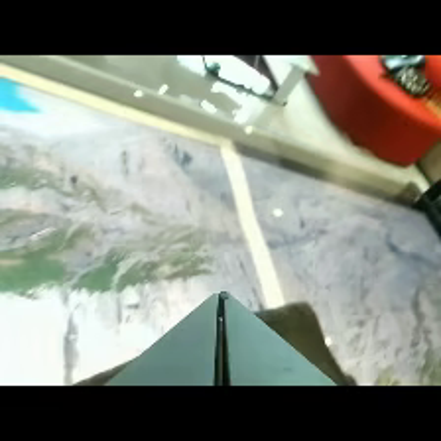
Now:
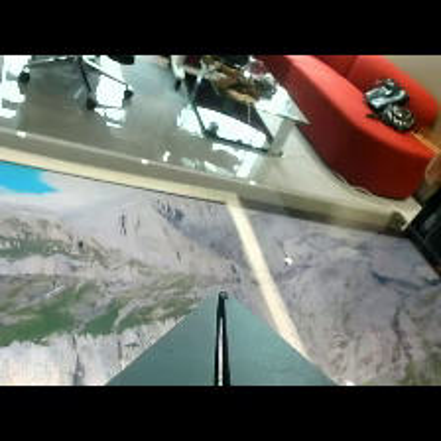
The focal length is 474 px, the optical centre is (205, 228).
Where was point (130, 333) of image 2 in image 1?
[132, 292]
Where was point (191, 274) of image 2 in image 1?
[201, 229]
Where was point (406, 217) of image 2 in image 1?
[421, 188]
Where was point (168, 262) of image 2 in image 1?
[175, 212]
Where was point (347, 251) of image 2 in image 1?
[364, 219]
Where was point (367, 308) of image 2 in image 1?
[384, 284]
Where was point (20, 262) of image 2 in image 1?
[1, 194]
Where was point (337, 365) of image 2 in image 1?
[355, 346]
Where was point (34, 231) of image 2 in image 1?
[18, 158]
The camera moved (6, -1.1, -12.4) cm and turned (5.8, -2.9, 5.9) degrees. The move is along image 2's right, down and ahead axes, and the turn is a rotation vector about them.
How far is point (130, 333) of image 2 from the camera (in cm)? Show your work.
Match in image 1: (132, 292)
Lens distortion: small
With the camera's turn undone = (132, 292) rotated by (-5.8, 2.9, -5.9) degrees = (165, 347)
Parallax in x = 165 - 130 = 35 px
Pixels from centre = 165 - 205 = -40 px
Depth = (focal length * move right - pixels from centre * move ahead) / parallax = (474 * 6 - (-40) * (-12.4)) / 35 = (2844 - 496) / 35 = 2348 / 35 = 67.1 cm
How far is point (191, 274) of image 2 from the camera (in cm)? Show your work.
Match in image 1: (201, 229)
Lens distortion: small
With the camera's turn undone = (201, 229) rotated by (-5.8, 2.9, -5.9) degrees = (228, 276)
Parallax in x = 228 - 191 = 37 px
Pixels from centre = 228 - 205 = 23 px
Depth = (focal length * move right - pixels from centre * move ahead) / parallax = (474 * 6 - 23 * (-12.4)) / 37 = (2844 - (-285.2)) / 37 = 3129.2 / 37 = 84.6 cm
